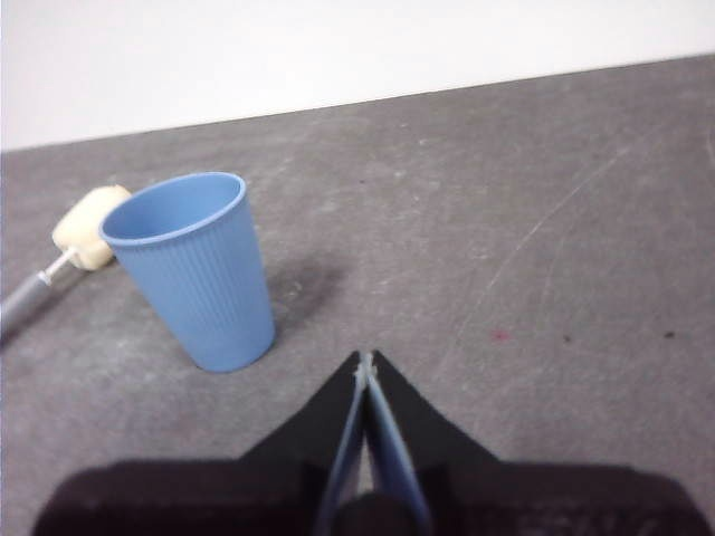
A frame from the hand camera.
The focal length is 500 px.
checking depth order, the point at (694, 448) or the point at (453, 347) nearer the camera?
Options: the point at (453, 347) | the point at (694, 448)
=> the point at (694, 448)
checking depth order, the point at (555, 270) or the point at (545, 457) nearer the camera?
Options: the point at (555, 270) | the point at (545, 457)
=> the point at (545, 457)
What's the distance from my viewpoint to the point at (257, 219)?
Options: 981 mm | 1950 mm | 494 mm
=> 494 mm
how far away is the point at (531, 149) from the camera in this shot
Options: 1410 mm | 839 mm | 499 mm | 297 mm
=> 499 mm
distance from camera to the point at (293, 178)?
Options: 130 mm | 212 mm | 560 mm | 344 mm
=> 560 mm
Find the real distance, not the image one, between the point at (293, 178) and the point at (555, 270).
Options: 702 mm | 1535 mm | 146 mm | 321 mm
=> 321 mm
